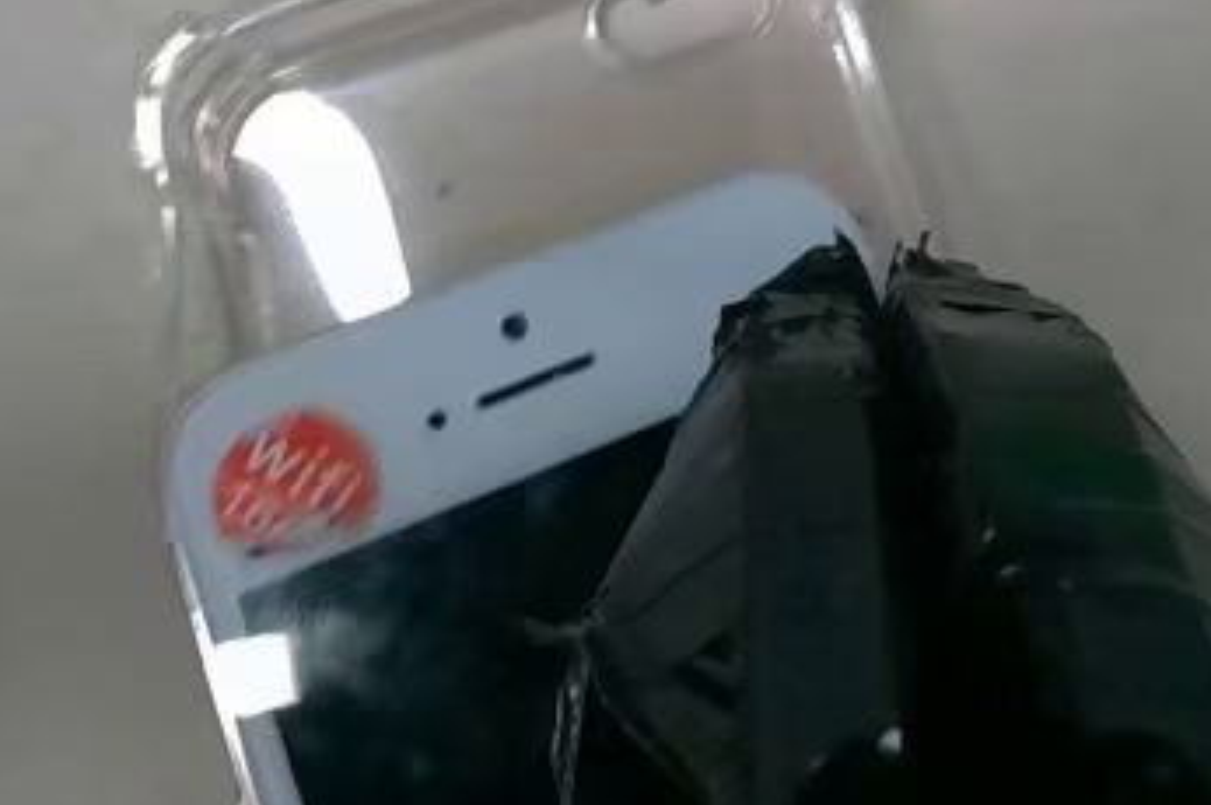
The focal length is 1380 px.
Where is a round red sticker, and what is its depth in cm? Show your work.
Location: (288, 474)
Edges: (210, 498), (373, 457)
Size in pixels = √((373 - 210)² + (498 - 457)²) = 168 px
Physical size ≈ 1.1 cm
Depth = focal length · physical size / size in pixels = 1380 · 1.1 / 168 = 9.0 cm
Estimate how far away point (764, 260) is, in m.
0.102
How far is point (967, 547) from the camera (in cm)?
6.3
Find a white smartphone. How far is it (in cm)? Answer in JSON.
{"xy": [421, 593], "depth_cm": 9.4}
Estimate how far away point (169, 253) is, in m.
0.106
